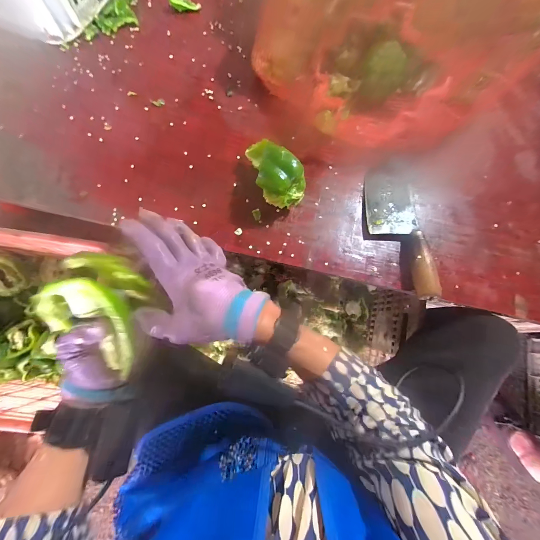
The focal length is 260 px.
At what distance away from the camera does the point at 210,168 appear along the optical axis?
40.4cm

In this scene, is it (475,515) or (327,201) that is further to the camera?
(327,201)

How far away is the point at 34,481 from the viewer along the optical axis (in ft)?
0.751

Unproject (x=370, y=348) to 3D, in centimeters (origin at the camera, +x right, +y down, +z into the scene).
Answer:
(25.5, 20.0, 65.1)

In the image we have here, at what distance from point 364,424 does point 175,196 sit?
37.5cm

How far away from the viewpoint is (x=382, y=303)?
2.116ft

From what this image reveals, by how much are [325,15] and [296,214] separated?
293 millimetres

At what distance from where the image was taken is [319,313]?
621 millimetres

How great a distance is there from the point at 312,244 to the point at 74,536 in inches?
16.19

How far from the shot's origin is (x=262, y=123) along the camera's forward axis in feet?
1.436

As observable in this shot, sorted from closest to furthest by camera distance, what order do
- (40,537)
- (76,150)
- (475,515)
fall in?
(475,515) < (40,537) < (76,150)

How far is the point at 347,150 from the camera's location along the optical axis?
42.8cm

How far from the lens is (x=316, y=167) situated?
42.3 centimetres

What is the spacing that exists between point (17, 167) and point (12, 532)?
44.5 centimetres

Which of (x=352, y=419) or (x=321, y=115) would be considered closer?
(x=352, y=419)

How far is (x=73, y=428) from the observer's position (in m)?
0.252

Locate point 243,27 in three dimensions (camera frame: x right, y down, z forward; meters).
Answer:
(-0.054, -0.490, 0.519)

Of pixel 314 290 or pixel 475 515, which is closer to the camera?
pixel 475 515

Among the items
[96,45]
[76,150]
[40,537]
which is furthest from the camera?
[96,45]

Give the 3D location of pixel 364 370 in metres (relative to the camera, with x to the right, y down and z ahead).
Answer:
(0.093, 0.100, 0.255)

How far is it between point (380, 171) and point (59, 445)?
53.2 cm

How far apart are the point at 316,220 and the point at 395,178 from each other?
151 millimetres

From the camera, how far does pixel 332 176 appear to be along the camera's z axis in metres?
0.419
